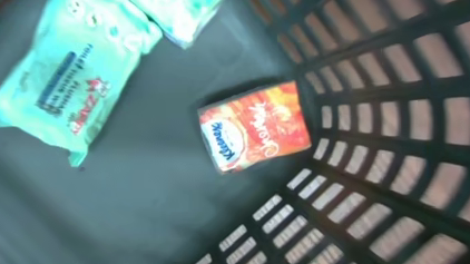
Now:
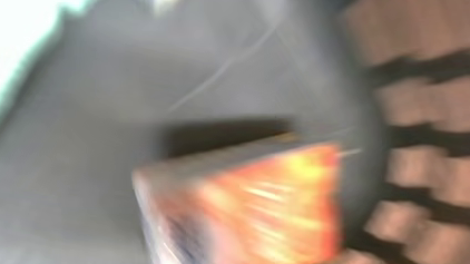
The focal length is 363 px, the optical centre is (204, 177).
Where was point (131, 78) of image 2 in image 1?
[173, 84]
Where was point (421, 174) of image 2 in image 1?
[327, 121]
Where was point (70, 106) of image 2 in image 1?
[145, 100]
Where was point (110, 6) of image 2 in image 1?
[162, 52]
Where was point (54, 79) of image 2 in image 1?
[137, 88]
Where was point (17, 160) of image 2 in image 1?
[121, 128]
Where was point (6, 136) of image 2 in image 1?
[116, 116]
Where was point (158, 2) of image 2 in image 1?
[184, 48]
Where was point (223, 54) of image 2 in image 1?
[217, 69]
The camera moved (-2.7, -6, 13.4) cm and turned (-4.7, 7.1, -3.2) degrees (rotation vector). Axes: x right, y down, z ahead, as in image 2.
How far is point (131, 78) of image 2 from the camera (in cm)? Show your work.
In image 1: (173, 84)
Lens distortion: small
Without the rotation = (173, 84) rotated by (4.7, -7.1, 3.2) degrees = (132, 47)
Parallax in y = 47 - 78 = -31 px
Pixels from centre = 47 - 177 = -130 px
Depth = (focal length * move down - pixels from centre * move ahead) / parallax = (363 * (-6) - (-130) * 13.4) / (-31) = (-2178 - (-1742)) / (-31) = -436 / (-31) = 14.1 cm
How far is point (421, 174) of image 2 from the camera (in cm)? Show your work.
In image 1: (327, 121)
Lens distortion: small
Without the rotation = (327, 121) rotated by (4.7, -7.1, 3.2) degrees = (284, 98)
Parallax in x = 284 - 421 = -137 px
Pixels from centre = 284 - 204 = 80 px
Depth = (focal length * move right - pixels from centre * move ahead) / parallax = (363 * (-2.7) - 80 * 13.4) / (-137) = (-980.1 - 1072) / (-137) = -2052.1 / (-137) = 15.0 cm
